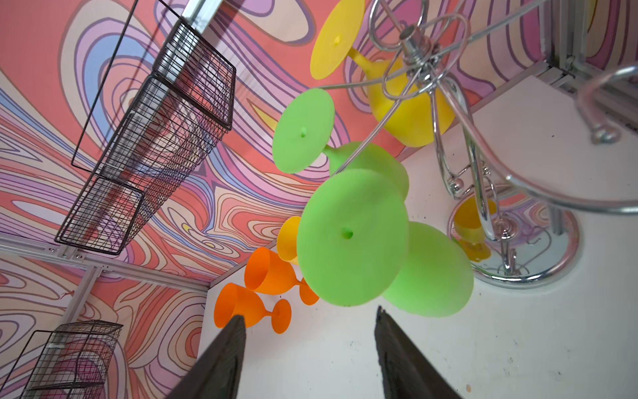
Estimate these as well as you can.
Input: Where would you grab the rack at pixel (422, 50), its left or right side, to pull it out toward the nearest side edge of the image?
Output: Right.
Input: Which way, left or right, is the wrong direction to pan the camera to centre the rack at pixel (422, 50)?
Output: Left.
